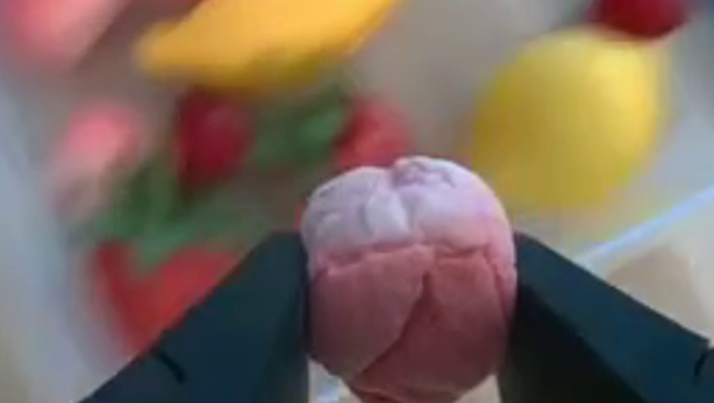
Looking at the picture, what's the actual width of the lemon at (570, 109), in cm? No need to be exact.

5cm.

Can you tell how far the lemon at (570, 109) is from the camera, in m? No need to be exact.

0.22m.

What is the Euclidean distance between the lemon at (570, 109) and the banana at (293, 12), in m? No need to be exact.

0.07m.

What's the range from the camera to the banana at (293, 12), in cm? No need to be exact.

22cm.

